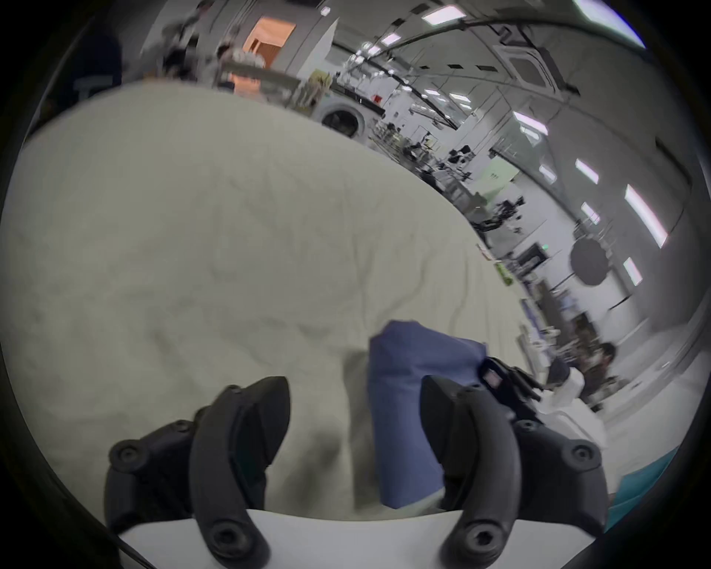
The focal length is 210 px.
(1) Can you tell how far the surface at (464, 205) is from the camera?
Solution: 5321 mm.
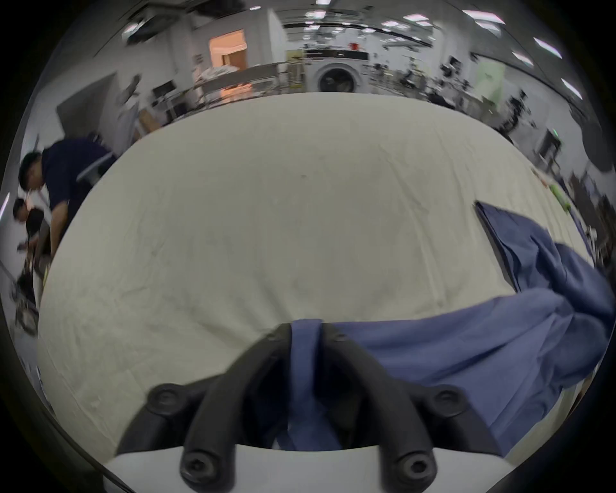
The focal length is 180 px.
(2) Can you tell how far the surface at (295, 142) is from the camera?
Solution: 239 mm.
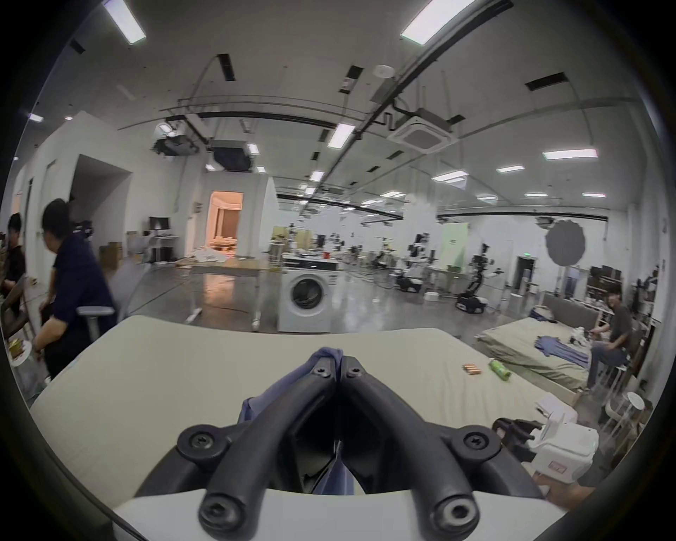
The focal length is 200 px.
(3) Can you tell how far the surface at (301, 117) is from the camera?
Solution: 3511 mm.
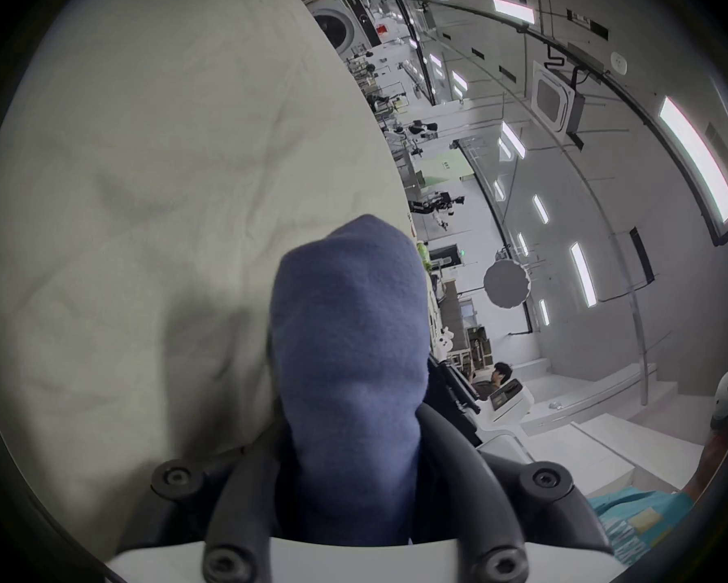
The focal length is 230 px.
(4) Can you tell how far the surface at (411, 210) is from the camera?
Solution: 4351 mm.
